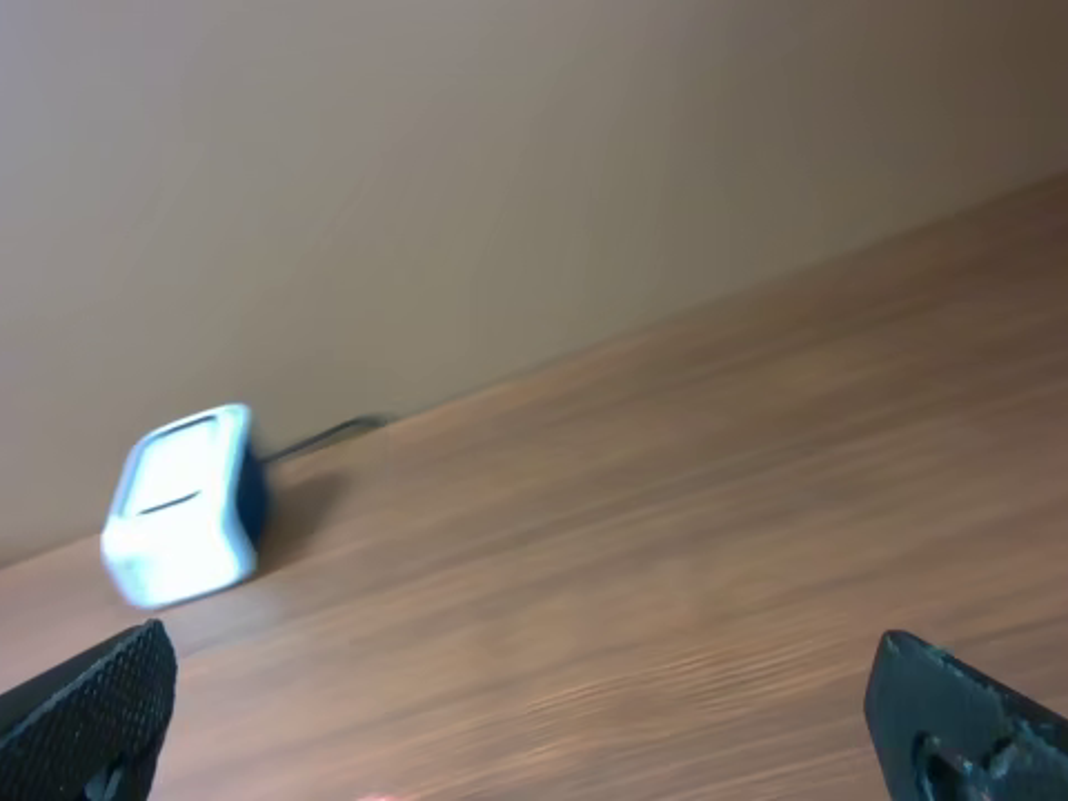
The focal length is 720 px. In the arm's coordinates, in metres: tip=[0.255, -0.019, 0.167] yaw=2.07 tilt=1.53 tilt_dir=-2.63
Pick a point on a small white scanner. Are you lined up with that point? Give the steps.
Small white scanner: pixel (183, 526)
Spot straight below the gripper: below the image
Error right in the image ≈ -0.285 m
Error up in the image ≈ 0.314 m
Image right, in the arm's axes = (cos(yaw), sin(yaw)) = (cos(2.07), sin(2.07)) = (-0.479, 0.878)
Image up, in the arm's axes = (-sin(yaw), cos(yaw)) = (-0.878, -0.479)
Move = error right × image right + error up × image up = -0.285 × (-0.479, 0.878) + 0.314 × (-0.878, -0.479) = (-0.139, -0.401) m
Target = tip + move = (0.255, -0.019) + (-0.139, -0.401) = (0.116, -0.420) m
Length of the move = √((-0.139)² + (-0.401)²) = 0.424 m
Lined up (within 0.02 m)? 0.424 ≥ 0.02, so no
